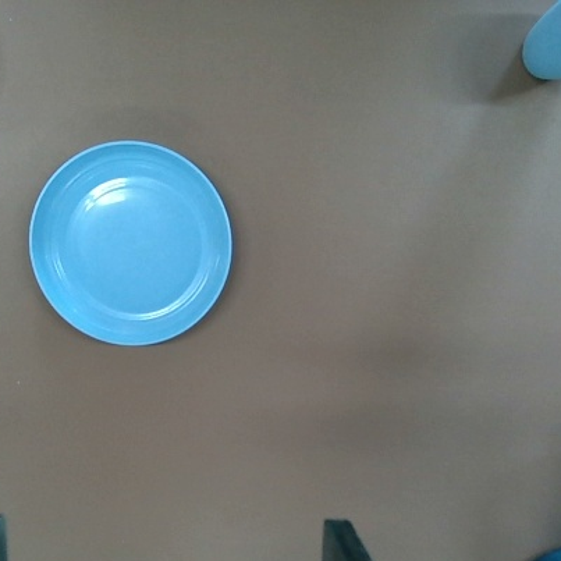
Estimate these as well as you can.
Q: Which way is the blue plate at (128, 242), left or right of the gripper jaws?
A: Left.
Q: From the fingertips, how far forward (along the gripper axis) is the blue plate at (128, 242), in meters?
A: Roughly 0.402 meters ahead of the tips.
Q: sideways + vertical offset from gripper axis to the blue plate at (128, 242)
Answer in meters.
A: The gripper should go 0.063 meters to the left and 0.109 meters up.
